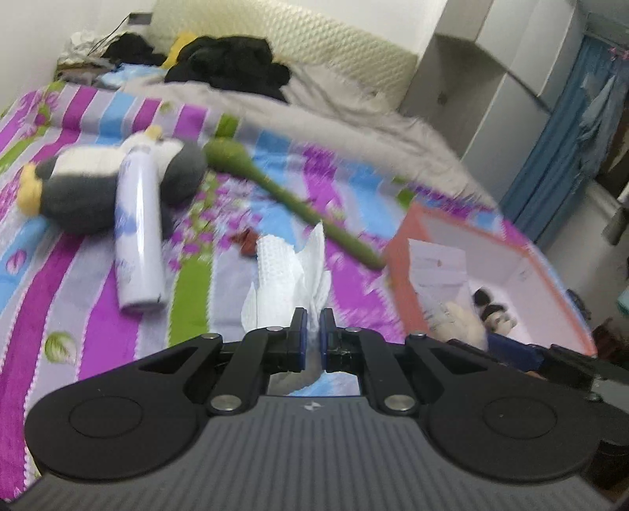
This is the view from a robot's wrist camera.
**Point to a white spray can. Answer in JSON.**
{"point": [138, 232]}

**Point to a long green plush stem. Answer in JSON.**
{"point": [283, 197]}

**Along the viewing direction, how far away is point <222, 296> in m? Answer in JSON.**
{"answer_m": 0.354}

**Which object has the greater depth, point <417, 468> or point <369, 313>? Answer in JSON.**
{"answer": "point <369, 313>"}

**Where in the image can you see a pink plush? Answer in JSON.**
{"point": null}

